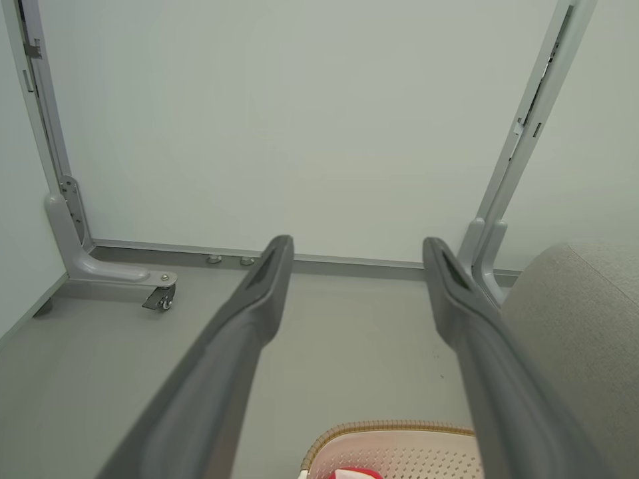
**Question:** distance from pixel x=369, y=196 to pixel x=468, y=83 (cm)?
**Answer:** About 32.6 centimetres.

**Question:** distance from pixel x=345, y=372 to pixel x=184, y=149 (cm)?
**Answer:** About 57.7 centimetres.

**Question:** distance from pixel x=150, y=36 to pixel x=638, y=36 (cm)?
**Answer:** About 99.6 centimetres.

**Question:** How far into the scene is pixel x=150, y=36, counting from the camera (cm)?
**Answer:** About 59.4 centimetres.

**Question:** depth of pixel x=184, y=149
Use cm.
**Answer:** About 70.9 centimetres.

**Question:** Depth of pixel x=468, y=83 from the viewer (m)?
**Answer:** About 0.651 metres.

